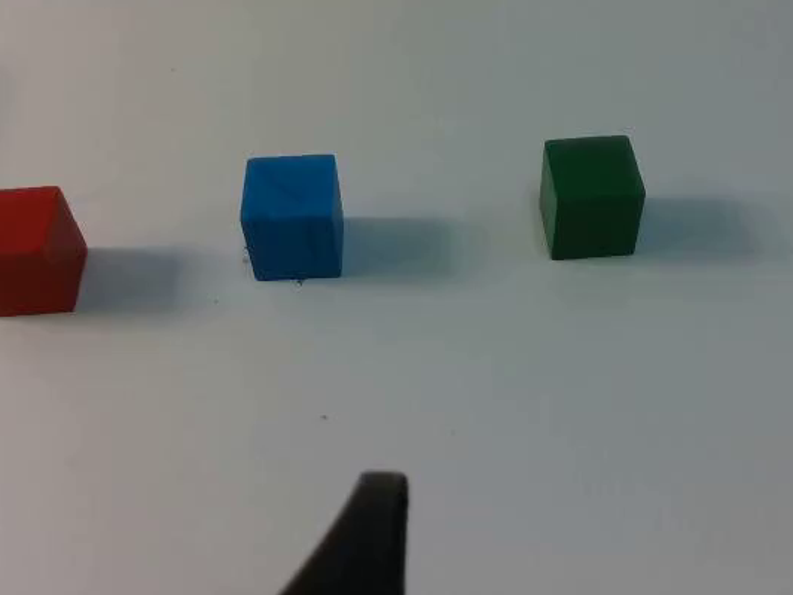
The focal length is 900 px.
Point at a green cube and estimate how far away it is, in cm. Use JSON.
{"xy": [592, 197], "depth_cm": 48.9}
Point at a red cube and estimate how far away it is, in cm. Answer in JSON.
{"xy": [24, 249], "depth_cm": 46.8}
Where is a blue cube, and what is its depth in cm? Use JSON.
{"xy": [292, 217], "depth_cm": 48.0}
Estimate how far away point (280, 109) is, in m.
0.621
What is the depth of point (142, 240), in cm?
54.2
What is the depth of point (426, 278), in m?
0.517
